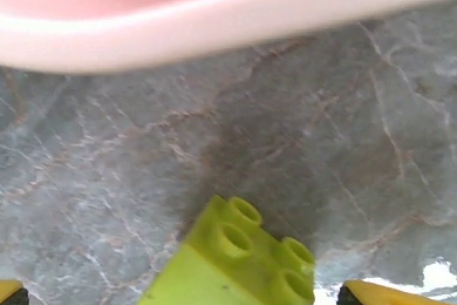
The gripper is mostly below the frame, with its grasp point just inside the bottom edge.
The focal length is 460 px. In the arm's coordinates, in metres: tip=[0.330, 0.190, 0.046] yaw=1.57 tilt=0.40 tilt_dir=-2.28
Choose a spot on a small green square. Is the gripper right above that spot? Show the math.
Small green square: pixel (234, 297)
Where the gripper would land: (181, 301)
Offset right in the image ≈ 0.011 m
Offset up in the image ≈ 0.003 m
Image right, in the arm's axes = (cos(yaw), sin(yaw)) = (cos(1.57), sin(1.57)) = (0.001, 1.000)
Image up, in the arm's axes = (-sin(yaw), cos(yaw)) = (-1.000, 0.001)
Move = offset right × image right + offset up × image up = 0.011 × (0.001, 1.000) + 0.003 × (-1.000, 0.001) = (-0.003, 0.011) m
New position = tip + move = (0.330, 0.190) + (-0.003, 0.011) = (0.327, 0.201) m
Length of the move = √((-0.003)² + 0.011²) = 0.011 m
Lined up (within 0.02 m)? 0.011 < 0.02, so yes
